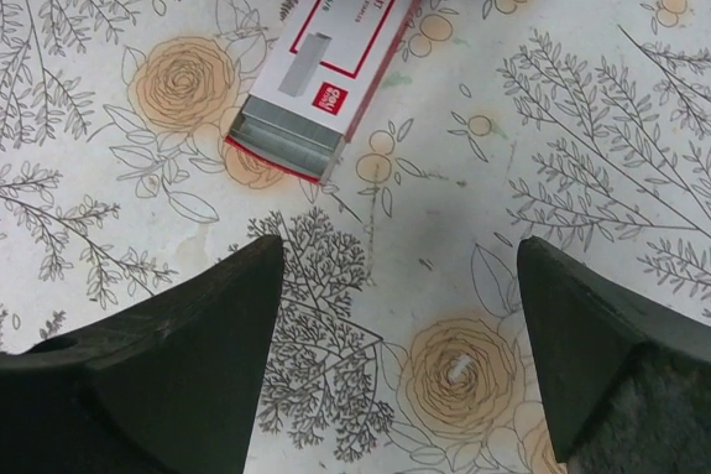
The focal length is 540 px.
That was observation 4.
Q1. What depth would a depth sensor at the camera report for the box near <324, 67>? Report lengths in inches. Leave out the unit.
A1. 7.6

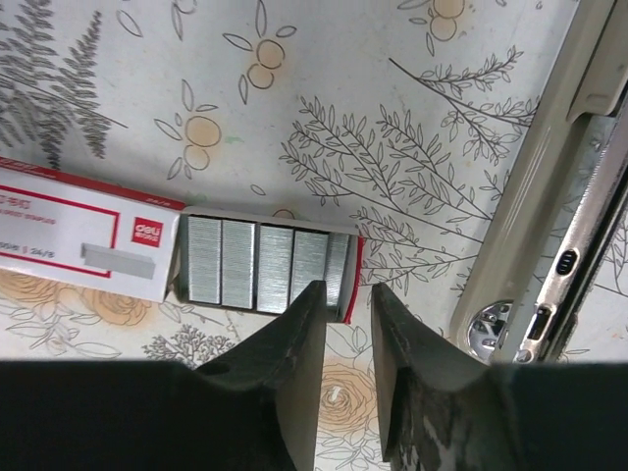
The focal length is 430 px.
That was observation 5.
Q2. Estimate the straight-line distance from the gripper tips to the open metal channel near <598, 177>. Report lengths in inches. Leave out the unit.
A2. 3.4

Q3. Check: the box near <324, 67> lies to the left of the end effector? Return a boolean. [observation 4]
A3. true

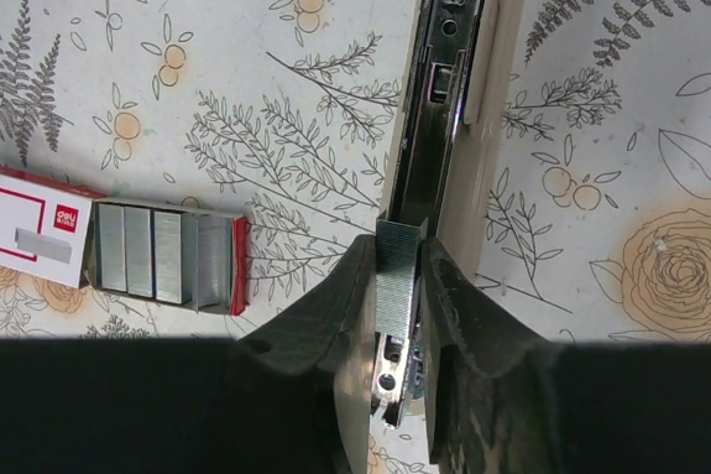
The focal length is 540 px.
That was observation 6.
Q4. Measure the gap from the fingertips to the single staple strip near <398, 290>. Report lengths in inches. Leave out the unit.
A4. 0.5

